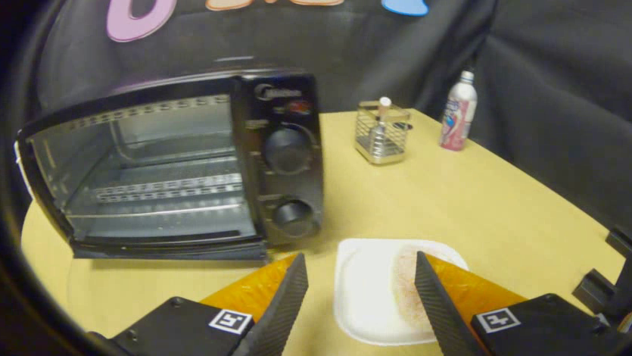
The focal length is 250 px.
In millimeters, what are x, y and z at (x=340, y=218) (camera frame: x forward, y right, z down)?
(314, 30, 60)

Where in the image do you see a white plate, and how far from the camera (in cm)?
(366,295), 20.7 cm

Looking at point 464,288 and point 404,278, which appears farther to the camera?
point 404,278

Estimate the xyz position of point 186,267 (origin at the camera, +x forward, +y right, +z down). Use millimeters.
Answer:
(235, -151, 114)

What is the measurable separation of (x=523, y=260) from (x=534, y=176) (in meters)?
0.656

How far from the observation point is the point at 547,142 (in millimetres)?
535

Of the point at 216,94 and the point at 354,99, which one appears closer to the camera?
the point at 216,94

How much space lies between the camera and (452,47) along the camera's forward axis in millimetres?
630

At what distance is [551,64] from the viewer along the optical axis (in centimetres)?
41.8

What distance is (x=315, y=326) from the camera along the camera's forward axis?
0.183m

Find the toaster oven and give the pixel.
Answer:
[177,170]

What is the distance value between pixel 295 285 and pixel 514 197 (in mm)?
403

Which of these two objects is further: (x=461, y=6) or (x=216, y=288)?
(x=461, y=6)

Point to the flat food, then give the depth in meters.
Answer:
(406, 285), 0.212 meters

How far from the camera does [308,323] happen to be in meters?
0.187

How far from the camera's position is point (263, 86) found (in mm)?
157

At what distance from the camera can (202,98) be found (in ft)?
0.513

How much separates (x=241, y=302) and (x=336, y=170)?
0.343 m

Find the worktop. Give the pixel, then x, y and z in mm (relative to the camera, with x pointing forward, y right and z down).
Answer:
(484, 212), at (302, 245, 64)

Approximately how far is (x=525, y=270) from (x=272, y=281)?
28.7 centimetres

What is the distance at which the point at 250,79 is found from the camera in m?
0.153
